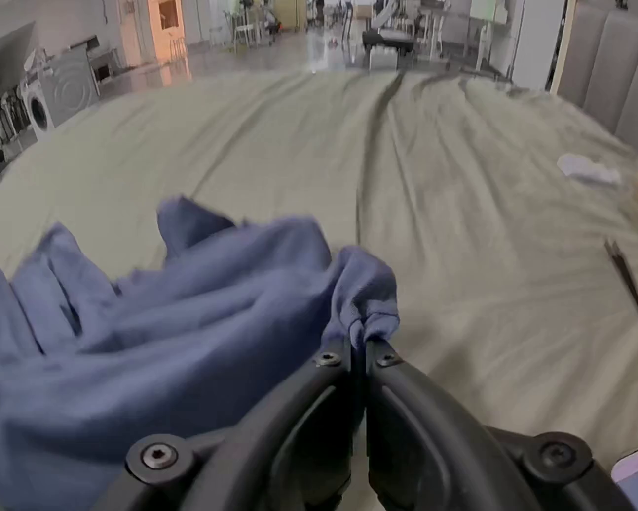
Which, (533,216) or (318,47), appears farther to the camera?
(318,47)

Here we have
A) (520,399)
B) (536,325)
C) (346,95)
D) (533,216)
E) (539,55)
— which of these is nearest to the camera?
(520,399)

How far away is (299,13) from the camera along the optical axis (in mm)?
5001

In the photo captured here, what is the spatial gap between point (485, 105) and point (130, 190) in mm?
683

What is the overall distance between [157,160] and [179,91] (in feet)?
1.589

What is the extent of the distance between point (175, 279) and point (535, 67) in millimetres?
2964

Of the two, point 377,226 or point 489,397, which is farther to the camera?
point 377,226

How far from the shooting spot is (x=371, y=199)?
28.8 cm

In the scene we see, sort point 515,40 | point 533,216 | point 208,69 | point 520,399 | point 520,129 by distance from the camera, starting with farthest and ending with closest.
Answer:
1. point 208,69
2. point 515,40
3. point 520,129
4. point 533,216
5. point 520,399

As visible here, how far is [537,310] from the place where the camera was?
0.603ft

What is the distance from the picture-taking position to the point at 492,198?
274 millimetres

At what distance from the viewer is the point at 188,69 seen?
3759mm

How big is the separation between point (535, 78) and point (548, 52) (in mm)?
320

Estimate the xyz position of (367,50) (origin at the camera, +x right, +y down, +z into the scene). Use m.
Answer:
(0.571, -2.707, 2.999)

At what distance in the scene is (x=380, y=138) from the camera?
1.241 feet

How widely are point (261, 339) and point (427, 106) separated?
518mm

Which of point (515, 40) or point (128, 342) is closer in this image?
point (128, 342)

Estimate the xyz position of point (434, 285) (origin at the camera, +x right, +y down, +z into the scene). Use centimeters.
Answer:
(9.3, 2.6, 21.5)

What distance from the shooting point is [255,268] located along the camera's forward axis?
18.3 centimetres

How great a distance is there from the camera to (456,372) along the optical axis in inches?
6.65

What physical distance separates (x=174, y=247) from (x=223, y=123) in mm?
342

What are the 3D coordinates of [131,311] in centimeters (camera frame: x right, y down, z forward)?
(-14.4, 4.5, 18.4)

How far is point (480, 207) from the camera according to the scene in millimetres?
267
